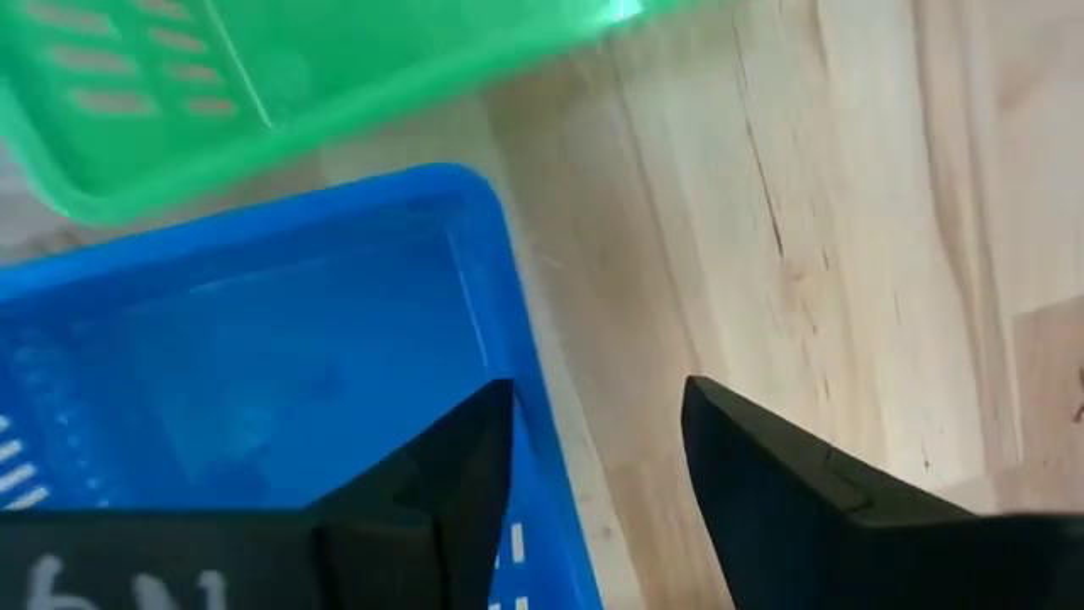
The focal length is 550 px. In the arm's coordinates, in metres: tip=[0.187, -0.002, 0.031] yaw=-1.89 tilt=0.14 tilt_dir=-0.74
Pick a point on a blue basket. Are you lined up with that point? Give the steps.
Blue basket: pixel (256, 358)
Going straight down, the gripper lands at: (578, 342)
Error right in the picture ≈ -0.081 m
Error up in the picture ≈ 0.000 m
Picture right, in the arm's axes = (cos(yaw), sin(yaw)) = (cos(-1.89), sin(-1.89)) = (-0.314, -0.949)
Picture up, in the arm's axes = (-sin(yaw), cos(yaw)) = (0.949, -0.314)
Move = error right × picture right + error up × picture up = -0.081 × (-0.314, -0.949) + 0.000 × (0.949, -0.314) = (0.025, 0.077) m
New position = tip + move = (0.187, -0.002) + (0.025, 0.077) = (0.212, 0.075) m
Distance to move = √(0.025² + 0.077²) = 0.081 m
Lined up (within 0.02 m)? 0.081 ≥ 0.02, so no
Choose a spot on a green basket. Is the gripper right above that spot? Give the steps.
Green basket: pixel (256, 85)
Going straight down, the gripper lands at: (578, 342)
Error right in the picture ≈ -0.076 m
Error up in the picture ≈ 0.063 m
Picture right, in the arm's axes = (cos(yaw), sin(yaw)) = (cos(-1.89), sin(-1.89)) = (-0.314, -0.949)
Picture up, in the arm's axes = (-sin(yaw), cos(yaw)) = (0.949, -0.314)
Move = error right × picture right + error up × picture up = -0.076 × (-0.314, -0.949) + 0.063 × (0.949, -0.314) = (0.084, 0.052) m
New position = tip + move = (0.187, -0.002) + (0.084, 0.052) = (0.271, 0.050) m
Distance to move = √(0.084² + 0.052²) = 0.099 m
Lined up (within 0.02 m)? 0.099 ≥ 0.02, so no
